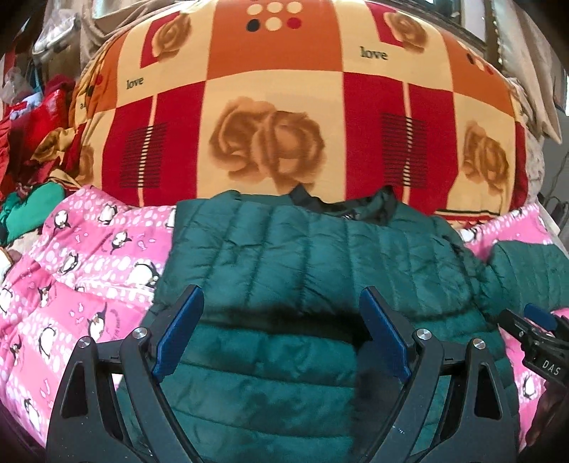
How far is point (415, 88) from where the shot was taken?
0.994 feet

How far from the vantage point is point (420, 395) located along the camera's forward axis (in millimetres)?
41

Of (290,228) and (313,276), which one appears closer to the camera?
(313,276)

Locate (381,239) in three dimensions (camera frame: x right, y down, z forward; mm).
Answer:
(132, 7, 270)

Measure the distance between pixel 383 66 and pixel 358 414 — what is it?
0.51 metres

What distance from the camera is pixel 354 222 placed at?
0.29m

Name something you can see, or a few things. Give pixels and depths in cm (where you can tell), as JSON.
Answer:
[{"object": "green jacket", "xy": [320, 256], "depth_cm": 23.0}, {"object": "pink quilt", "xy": [82, 271]}]

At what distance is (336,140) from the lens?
1.122 feet

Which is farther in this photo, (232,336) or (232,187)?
(232,187)

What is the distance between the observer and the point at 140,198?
1.245 feet

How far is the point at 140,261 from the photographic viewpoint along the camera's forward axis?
0.26m

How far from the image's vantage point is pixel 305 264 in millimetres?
222

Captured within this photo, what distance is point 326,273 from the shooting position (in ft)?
0.70

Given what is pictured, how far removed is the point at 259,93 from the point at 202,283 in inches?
12.79

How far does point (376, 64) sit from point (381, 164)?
20.2 centimetres

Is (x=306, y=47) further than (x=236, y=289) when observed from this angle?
Yes

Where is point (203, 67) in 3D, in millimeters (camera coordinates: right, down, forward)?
(-155, -328, 322)

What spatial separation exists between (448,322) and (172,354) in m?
0.29
